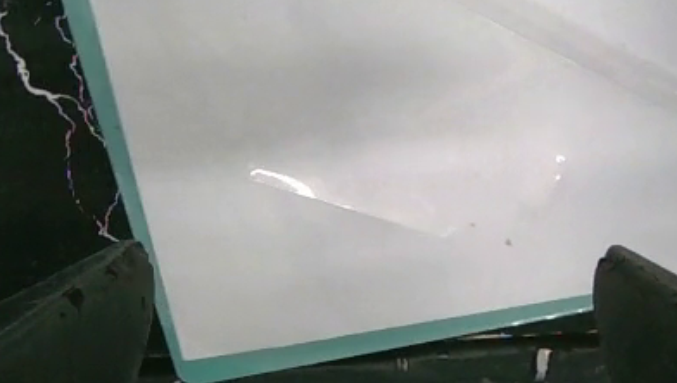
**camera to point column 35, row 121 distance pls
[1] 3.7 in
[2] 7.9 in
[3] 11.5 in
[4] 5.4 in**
[2] 7.9 in

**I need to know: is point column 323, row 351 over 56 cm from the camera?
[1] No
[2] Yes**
[1] No

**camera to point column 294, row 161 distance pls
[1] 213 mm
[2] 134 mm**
[1] 213 mm

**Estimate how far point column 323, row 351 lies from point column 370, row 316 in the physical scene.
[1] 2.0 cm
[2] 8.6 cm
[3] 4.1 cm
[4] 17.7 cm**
[1] 2.0 cm

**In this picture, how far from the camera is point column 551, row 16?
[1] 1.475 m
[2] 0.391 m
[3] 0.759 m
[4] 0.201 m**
[4] 0.201 m

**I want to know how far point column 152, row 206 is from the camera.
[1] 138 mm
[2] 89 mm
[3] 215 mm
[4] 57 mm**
[3] 215 mm

